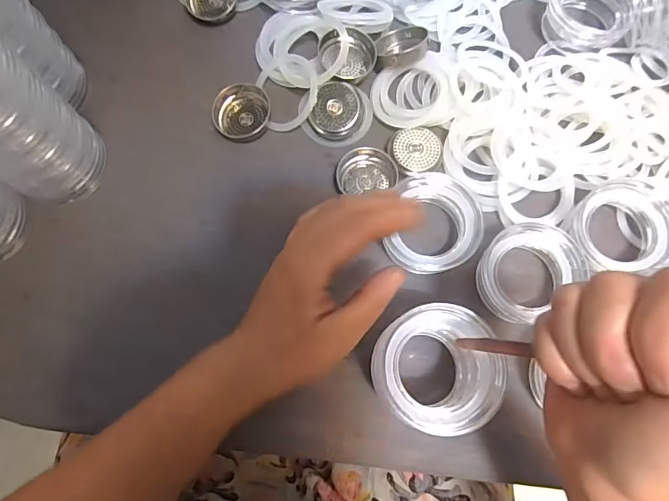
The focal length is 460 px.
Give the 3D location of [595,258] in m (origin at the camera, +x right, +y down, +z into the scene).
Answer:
(0.180, 0.006, 0.314)

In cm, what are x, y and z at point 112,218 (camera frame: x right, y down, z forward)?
(-16.8, -2.4, 34.5)

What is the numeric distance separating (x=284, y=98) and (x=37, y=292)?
23.4 centimetres

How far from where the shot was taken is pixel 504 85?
35.9 centimetres

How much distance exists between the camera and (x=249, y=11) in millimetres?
393

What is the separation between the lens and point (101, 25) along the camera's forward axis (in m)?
0.389

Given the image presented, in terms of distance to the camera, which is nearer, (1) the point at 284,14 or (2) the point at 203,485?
(1) the point at 284,14

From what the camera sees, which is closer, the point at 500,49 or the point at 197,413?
the point at 197,413

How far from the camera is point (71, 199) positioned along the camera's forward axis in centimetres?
34.7

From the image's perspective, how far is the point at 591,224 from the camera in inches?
13.67

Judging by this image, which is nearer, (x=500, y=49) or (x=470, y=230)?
(x=470, y=230)

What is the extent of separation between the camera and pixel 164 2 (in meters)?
0.392

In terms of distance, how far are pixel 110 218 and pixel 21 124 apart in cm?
8.9

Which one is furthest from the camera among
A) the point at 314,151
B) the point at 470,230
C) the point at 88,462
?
the point at 314,151

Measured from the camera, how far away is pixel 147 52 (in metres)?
0.380

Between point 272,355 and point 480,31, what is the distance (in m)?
0.322

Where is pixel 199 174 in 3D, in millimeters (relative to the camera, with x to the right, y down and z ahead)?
(-105, -59, 354)

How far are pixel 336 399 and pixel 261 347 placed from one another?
8.3 cm

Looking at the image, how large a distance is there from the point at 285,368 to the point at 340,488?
0.823ft

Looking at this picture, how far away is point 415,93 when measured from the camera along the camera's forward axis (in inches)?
14.69

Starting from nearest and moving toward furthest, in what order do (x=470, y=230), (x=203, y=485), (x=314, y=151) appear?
1. (x=470, y=230)
2. (x=314, y=151)
3. (x=203, y=485)

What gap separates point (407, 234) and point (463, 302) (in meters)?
0.064

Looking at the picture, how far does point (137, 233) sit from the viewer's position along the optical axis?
0.342 meters
